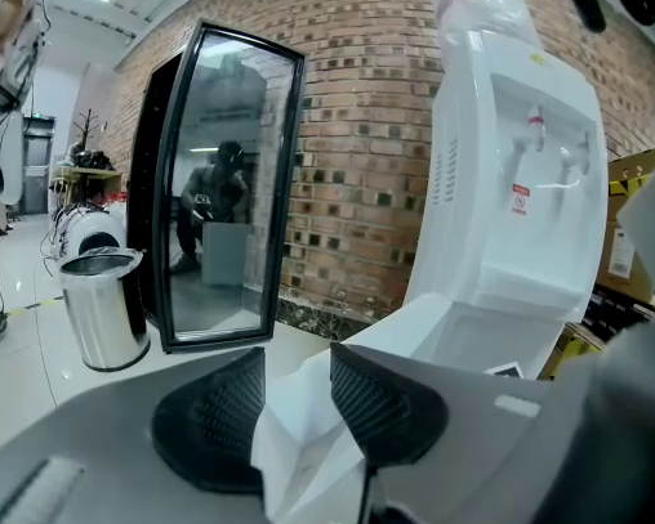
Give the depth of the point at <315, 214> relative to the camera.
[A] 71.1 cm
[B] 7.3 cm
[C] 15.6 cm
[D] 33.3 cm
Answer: [A]
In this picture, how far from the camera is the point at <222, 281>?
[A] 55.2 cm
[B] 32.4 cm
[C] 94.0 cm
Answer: [A]
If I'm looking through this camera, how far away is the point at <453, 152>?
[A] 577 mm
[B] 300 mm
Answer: [B]
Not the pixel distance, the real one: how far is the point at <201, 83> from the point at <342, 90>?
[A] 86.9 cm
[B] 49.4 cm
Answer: [B]
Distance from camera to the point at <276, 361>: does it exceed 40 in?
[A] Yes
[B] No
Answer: [B]
